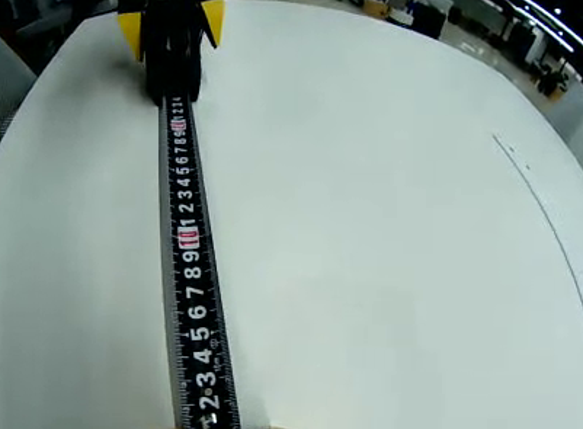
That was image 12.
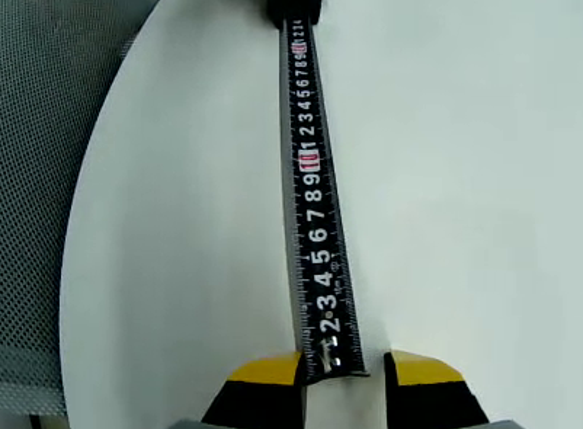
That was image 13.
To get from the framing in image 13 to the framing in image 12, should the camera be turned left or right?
Right
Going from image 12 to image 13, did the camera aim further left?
Yes
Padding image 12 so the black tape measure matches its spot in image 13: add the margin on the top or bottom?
Bottom
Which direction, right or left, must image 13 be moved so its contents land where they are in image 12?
Left
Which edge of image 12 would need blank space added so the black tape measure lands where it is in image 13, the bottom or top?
Bottom
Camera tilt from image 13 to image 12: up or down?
Up
